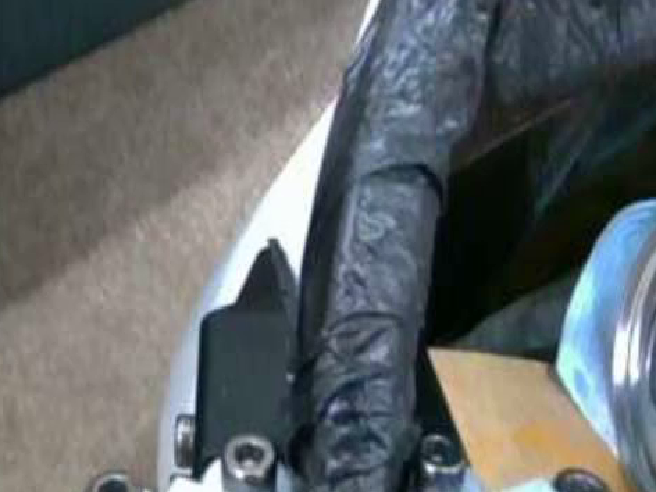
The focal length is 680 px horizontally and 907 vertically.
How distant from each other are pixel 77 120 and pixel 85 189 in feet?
0.17

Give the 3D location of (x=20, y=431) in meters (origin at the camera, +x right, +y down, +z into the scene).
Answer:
(-0.201, 0.090, 0.415)

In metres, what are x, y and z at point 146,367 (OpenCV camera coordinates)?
(-0.131, 0.065, 0.468)

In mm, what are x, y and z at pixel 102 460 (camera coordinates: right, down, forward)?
(-150, 106, 428)

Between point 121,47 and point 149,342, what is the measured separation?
21.5 centimetres

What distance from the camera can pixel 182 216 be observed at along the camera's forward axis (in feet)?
1.75

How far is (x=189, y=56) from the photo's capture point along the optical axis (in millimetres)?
604

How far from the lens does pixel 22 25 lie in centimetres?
27.8

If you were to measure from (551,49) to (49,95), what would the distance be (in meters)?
0.48

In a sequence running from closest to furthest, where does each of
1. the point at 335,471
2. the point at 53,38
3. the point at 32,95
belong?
1. the point at 335,471
2. the point at 53,38
3. the point at 32,95

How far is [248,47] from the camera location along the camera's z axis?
635 millimetres

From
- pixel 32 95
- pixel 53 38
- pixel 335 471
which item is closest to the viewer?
pixel 335 471

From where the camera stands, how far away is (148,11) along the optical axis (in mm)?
344

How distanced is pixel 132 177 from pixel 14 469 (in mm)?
198

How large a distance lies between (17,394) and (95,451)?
0.195 feet

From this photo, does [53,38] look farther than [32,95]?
No

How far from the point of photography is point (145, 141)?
54.8 cm

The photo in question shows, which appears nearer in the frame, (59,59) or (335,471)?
(335,471)

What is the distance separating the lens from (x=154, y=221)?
0.52m

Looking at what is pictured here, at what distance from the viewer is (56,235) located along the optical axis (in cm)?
48.2

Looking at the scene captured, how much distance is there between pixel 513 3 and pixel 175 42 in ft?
1.69

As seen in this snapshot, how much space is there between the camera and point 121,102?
55.6 cm

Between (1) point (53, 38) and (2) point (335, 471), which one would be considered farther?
(1) point (53, 38)
